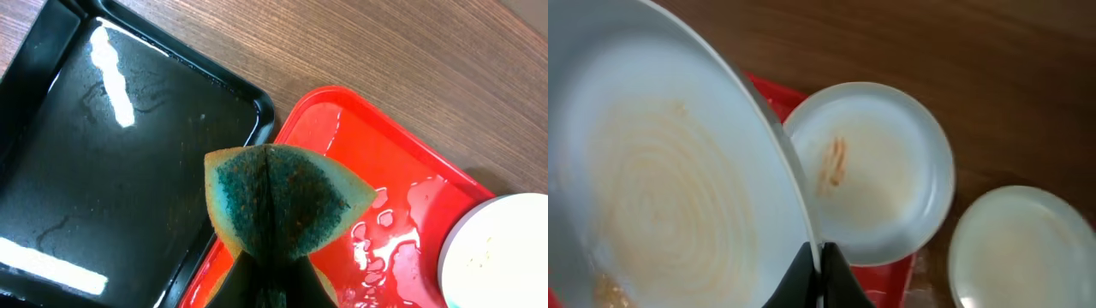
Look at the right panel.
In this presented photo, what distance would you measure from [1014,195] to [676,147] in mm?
351

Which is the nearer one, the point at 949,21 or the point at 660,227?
the point at 660,227

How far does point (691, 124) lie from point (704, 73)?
0.86 inches

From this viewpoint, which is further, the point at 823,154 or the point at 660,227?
the point at 823,154

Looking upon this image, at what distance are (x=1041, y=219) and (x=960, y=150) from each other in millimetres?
121

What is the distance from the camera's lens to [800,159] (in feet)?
0.974

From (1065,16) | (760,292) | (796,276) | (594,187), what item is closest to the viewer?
(796,276)

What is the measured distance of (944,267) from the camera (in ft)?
1.003

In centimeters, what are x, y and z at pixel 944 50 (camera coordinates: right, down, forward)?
(16.8, -13.9, 37.3)

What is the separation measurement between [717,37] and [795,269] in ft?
1.091

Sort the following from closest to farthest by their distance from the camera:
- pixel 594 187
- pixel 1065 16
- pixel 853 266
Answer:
1. pixel 594 187
2. pixel 853 266
3. pixel 1065 16

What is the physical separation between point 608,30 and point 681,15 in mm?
260

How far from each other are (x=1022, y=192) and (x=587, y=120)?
0.395m

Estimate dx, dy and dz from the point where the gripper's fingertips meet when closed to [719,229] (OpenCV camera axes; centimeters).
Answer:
(-4.2, -0.3, 2.2)

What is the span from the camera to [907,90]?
35.0 cm

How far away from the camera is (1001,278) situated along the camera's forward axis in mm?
307

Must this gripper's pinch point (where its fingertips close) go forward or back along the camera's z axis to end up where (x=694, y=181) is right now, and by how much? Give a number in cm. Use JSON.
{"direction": "forward", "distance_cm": 2.3}

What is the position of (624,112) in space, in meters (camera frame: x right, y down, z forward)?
(-0.088, -0.018, 0.124)

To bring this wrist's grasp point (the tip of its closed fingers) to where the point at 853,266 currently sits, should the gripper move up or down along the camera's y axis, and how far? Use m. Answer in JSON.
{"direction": "down", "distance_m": 0.084}

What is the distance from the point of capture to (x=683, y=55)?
4.14 inches

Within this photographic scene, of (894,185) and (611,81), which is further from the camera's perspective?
(894,185)

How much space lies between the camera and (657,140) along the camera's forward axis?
0.121 metres

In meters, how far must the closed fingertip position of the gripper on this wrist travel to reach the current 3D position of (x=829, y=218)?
0.200

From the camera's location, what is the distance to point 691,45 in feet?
0.335

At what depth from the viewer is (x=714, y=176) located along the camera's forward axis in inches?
4.45

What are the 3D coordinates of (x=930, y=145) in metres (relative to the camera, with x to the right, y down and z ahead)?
(0.121, -0.008, 0.300)

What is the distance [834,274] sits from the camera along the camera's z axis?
0.225ft
